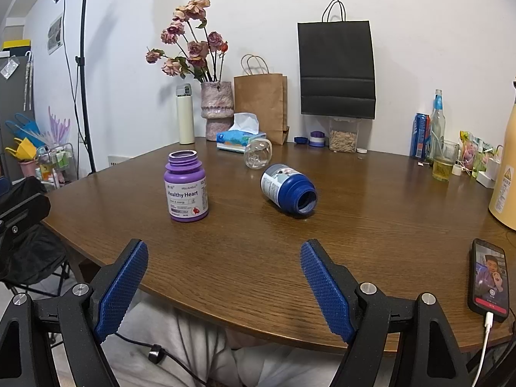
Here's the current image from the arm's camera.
how long is the blue bottle at (284, 185)

3.8 inches

Tell me the distance between the camera and the purple bottle at (184, 177).

12.9 inches

The blue bottle at (284, 185) less wide than 5 inches?

Yep

which of the tissue box at (235, 140) and the blue bottle at (284, 185) does the camera see from farther away

The tissue box

